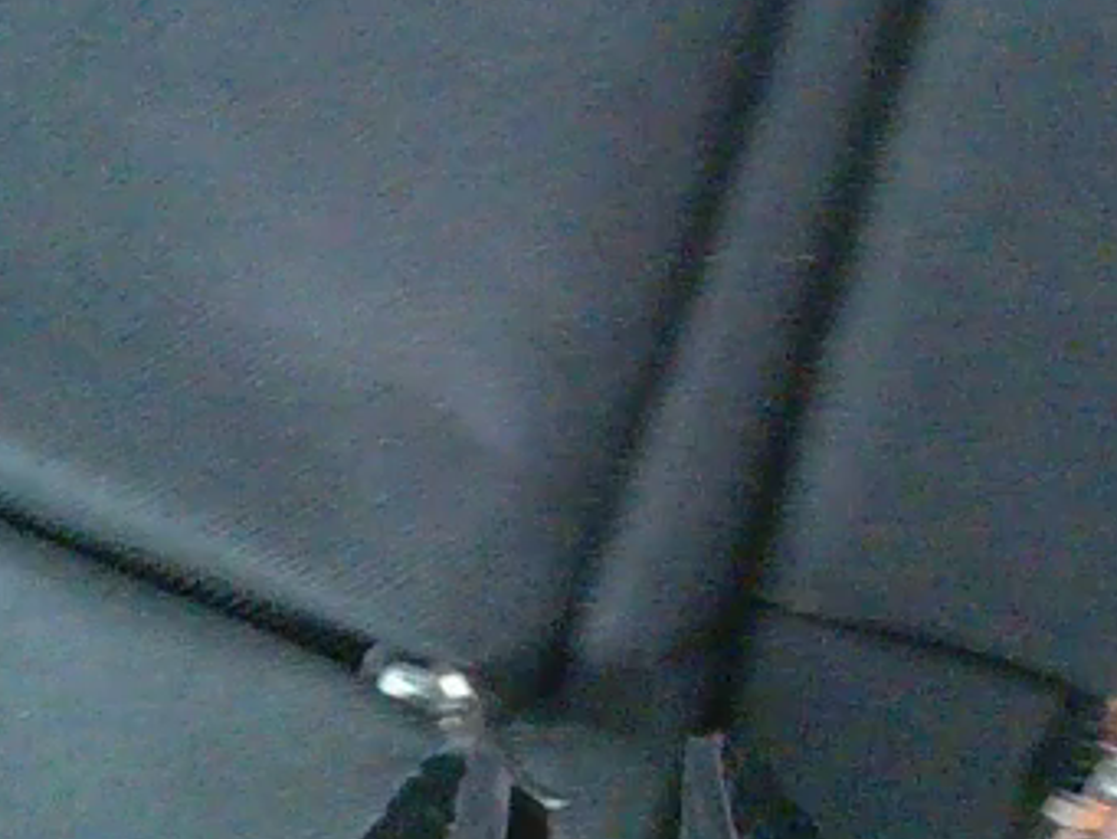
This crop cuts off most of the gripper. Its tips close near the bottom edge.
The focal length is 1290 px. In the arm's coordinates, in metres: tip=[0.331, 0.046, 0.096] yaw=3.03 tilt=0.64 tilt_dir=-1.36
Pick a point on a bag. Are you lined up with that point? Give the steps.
Bag: at (181, 11)
Spot straight below the gripper: (639, 779)
Error right in the image ≈ -0.047 m
Error up in the image ≈ 0.075 m
Image right, in the arm's axes = (cos(yaw), sin(yaw)) = (cos(3.03), sin(3.03)) = (-0.994, 0.111)
Image up, in the arm's axes = (-sin(yaw), cos(yaw)) = (-0.111, -0.994)
Move = error right * image right + error up * image up = -0.047 * (-0.994, 0.111) + 0.075 * (-0.111, -0.994) = (0.038, -0.080) m
Goal = tip + move = (0.331, 0.046) + (0.038, -0.080) = (0.369, -0.034) m
Distance to move = sqrt(0.038^2 + (-0.080)^2) = 0.089 m
Lined up (within 0.02 m)? 0.089 >= 0.02, so no
